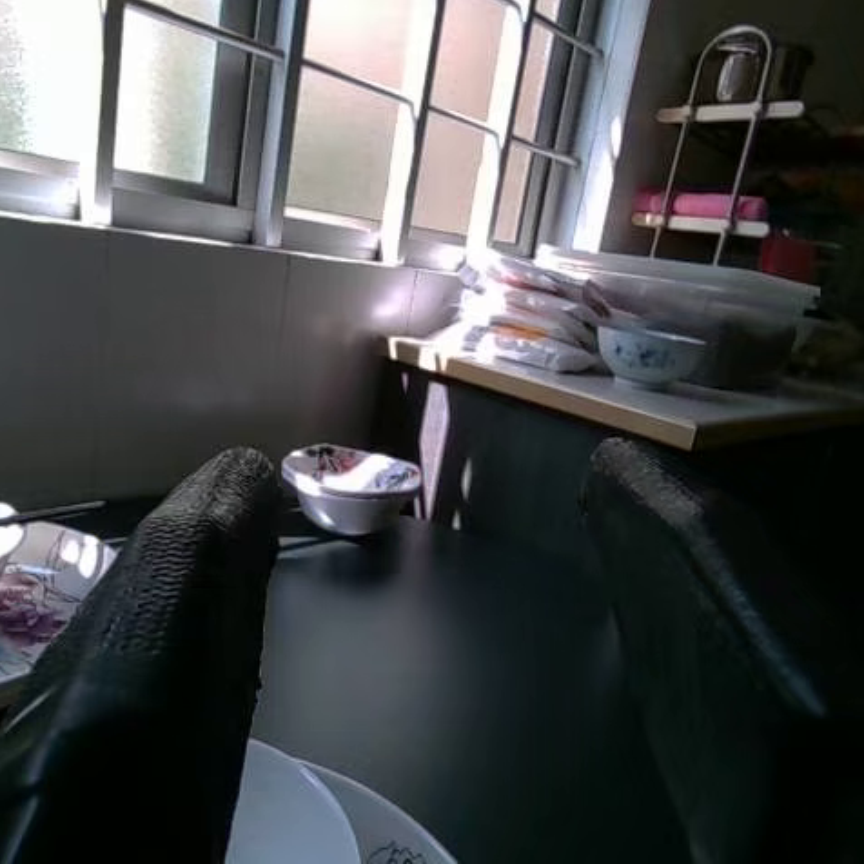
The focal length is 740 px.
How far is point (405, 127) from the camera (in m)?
0.955
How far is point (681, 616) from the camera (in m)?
0.069
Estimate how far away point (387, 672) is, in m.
0.480
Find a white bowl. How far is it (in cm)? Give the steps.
Pixel: (643, 356)
Opposite edges: (599, 352), (696, 365)
Size in the image = sqrt((696 - 599)^2 + (365 - 352)^2) = 98 px
True size: about 10.1 cm
Depth = focal length * true size / size in the image = 740 * 10.1 / 98 = 76.3 cm
